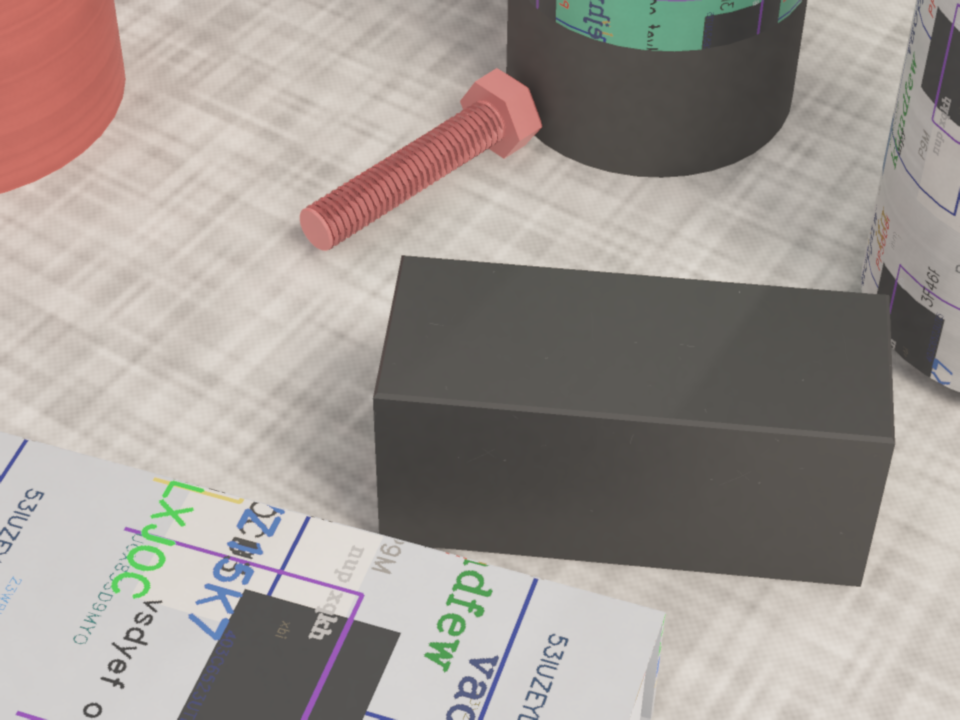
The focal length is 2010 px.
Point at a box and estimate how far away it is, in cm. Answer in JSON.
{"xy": [634, 419], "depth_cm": 38.8}
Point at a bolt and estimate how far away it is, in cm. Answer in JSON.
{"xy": [427, 159], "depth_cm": 49.0}
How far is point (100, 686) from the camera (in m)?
0.358
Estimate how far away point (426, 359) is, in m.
0.398
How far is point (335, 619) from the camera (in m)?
0.369
